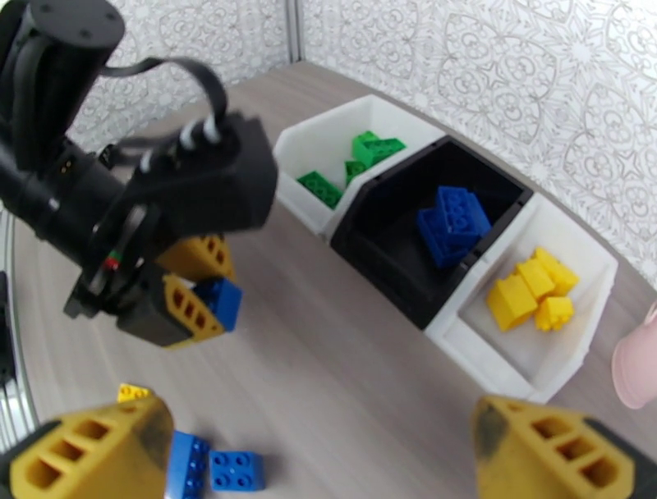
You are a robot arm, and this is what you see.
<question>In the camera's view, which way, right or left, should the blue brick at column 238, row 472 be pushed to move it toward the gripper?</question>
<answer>right</answer>
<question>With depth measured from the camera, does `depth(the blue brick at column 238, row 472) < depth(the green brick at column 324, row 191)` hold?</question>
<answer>yes</answer>
